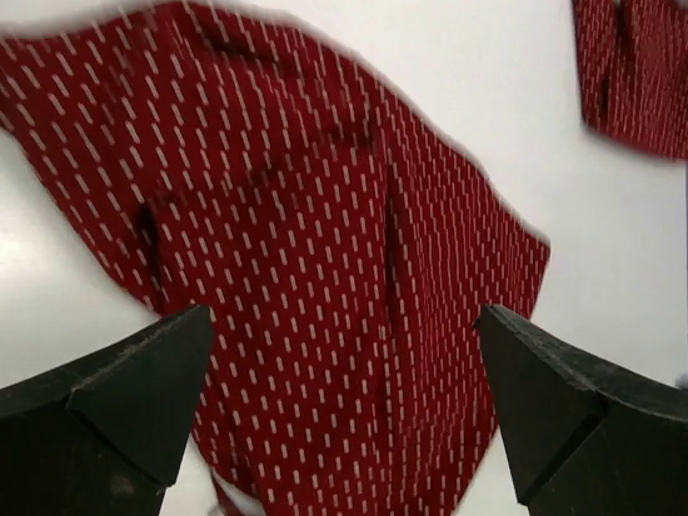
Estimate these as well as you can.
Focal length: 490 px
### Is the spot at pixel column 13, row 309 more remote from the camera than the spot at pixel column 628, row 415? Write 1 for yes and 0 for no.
1

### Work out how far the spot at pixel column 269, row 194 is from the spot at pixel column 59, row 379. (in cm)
Just about 22.5 centimetres.

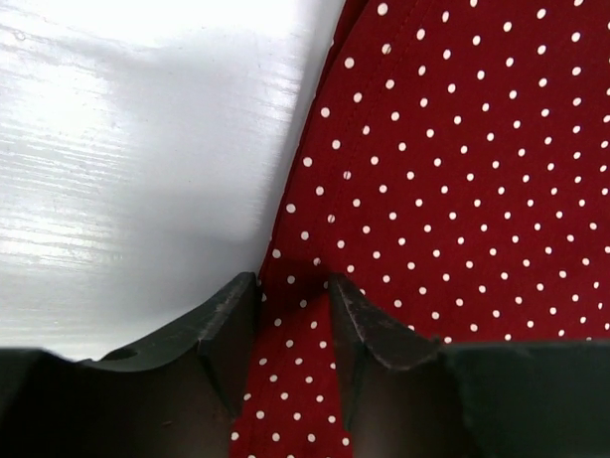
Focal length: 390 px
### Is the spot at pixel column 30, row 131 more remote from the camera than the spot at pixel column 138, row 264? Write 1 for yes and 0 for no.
0

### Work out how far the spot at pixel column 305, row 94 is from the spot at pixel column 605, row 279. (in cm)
Just about 15.2 centimetres.

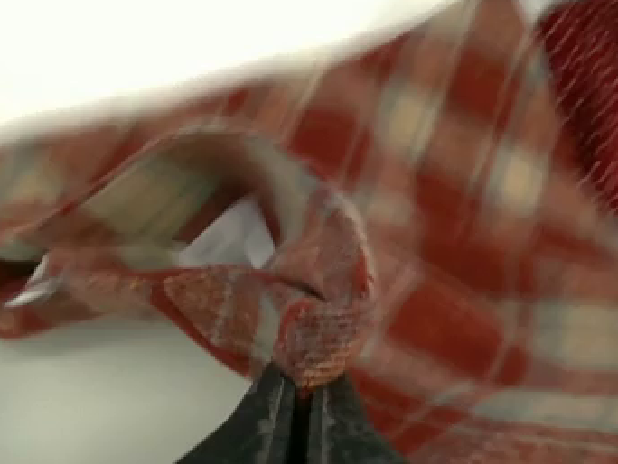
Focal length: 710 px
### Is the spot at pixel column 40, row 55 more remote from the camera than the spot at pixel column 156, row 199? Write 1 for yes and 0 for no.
1

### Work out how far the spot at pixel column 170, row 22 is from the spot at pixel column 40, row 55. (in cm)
Just about 8.6 centimetres.

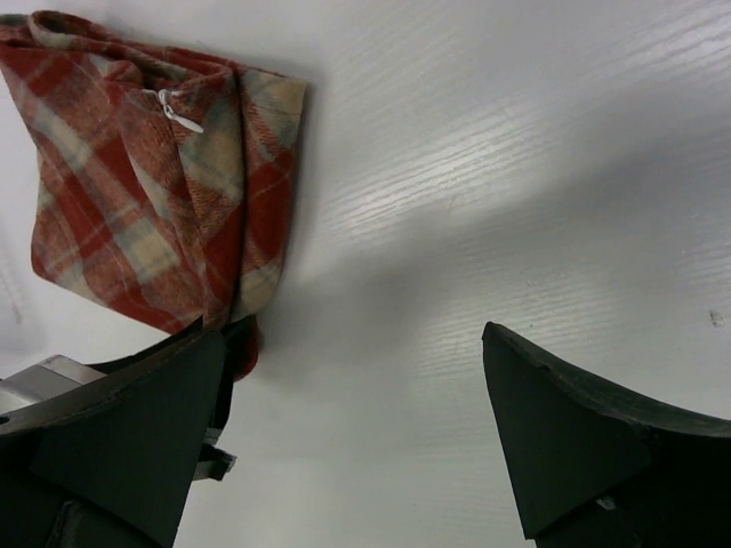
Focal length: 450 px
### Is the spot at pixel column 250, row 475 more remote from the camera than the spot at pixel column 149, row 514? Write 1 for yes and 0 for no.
1

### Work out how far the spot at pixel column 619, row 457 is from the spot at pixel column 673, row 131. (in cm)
Just about 14.9 centimetres.

